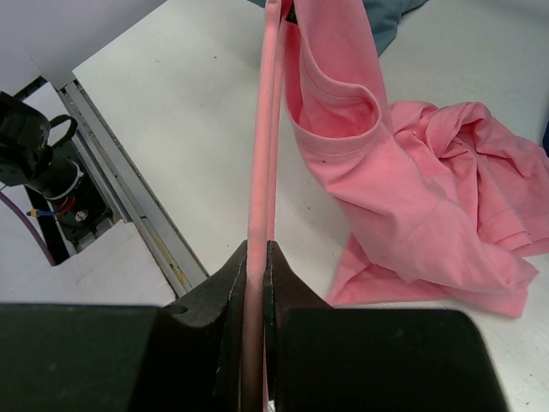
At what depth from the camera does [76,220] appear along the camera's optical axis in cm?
46.4

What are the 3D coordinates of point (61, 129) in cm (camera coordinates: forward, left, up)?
(56.3, 36.2, 13.9)

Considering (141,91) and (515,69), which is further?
(141,91)

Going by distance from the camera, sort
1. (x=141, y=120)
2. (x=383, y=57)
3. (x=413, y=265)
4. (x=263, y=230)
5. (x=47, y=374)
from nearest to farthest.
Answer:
(x=47, y=374)
(x=263, y=230)
(x=413, y=265)
(x=383, y=57)
(x=141, y=120)

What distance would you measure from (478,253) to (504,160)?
0.160 metres

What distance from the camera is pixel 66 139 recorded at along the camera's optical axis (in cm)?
53.9

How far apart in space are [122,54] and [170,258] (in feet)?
1.513

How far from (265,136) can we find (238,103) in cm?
37.5

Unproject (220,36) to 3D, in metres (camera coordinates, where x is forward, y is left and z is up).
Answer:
(0.580, 0.095, 0.303)

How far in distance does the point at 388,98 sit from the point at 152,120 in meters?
0.353

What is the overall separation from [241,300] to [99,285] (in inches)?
15.11

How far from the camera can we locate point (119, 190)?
487 millimetres

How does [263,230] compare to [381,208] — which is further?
[381,208]

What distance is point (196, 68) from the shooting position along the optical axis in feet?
1.829

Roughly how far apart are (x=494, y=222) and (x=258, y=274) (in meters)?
0.271

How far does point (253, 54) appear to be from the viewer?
0.532 m

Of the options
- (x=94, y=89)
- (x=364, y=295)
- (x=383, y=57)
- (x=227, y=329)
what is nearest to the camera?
(x=227, y=329)

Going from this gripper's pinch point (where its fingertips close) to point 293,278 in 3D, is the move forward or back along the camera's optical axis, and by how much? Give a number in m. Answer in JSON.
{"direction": "back", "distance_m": 0.050}

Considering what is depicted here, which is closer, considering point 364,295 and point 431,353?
point 431,353

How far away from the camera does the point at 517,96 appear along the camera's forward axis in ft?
1.224

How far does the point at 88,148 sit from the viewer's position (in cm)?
55.5

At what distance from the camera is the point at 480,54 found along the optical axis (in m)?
0.412

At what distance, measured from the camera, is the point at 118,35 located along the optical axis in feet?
2.311

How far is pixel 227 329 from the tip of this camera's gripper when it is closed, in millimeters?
74

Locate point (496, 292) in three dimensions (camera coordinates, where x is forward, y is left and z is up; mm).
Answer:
(238, -159, -58)

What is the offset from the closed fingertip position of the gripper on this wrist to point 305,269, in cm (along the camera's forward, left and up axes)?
(20.2, -3.9, -4.4)

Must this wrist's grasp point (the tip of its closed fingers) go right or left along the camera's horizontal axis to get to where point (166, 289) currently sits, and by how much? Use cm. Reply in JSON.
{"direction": "left", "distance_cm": 11.7}
